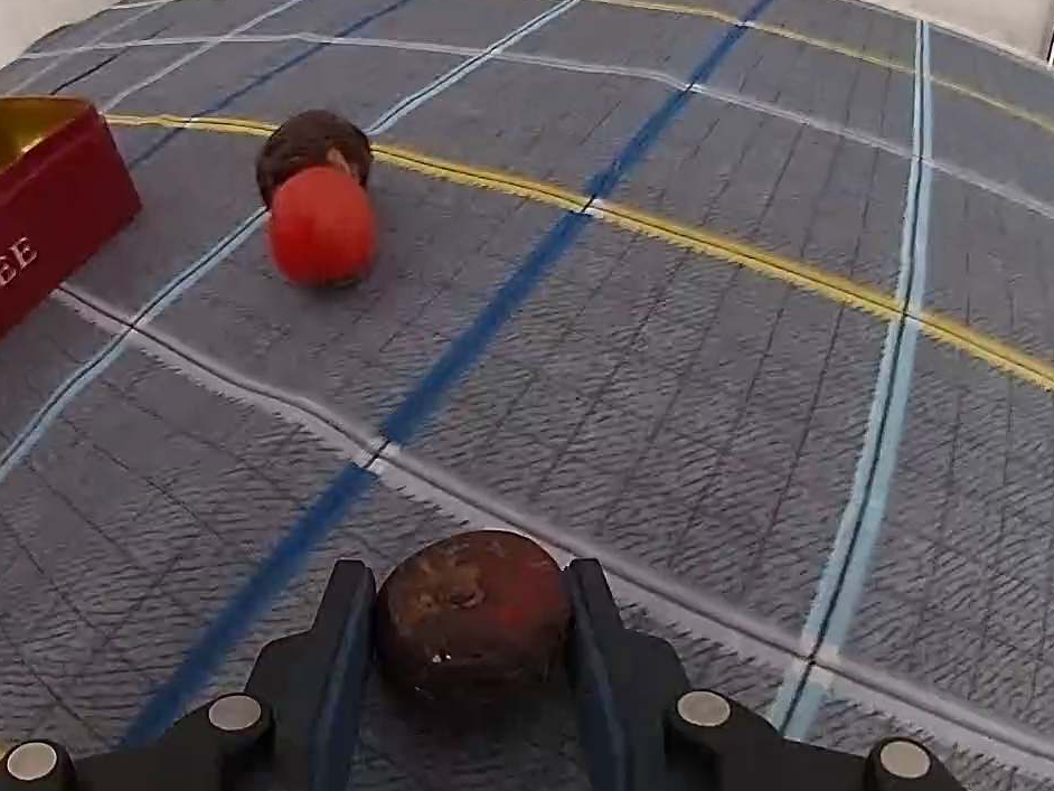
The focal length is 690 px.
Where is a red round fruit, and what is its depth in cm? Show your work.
Position in the image: (322, 217)
Edge pixels: (269, 233), (374, 218)
Size in pixels = √((374 - 269)² + (233 - 218)²) = 106 px
Actual size ≈ 3.0 cm
Depth = focal length · actual size / size in pixels = 690 · 3.0 / 106 = 19.5 cm
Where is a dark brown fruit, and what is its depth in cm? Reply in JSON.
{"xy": [316, 137], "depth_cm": 19.5}
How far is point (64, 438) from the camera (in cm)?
17.2
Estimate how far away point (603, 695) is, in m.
0.08
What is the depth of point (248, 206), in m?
0.24
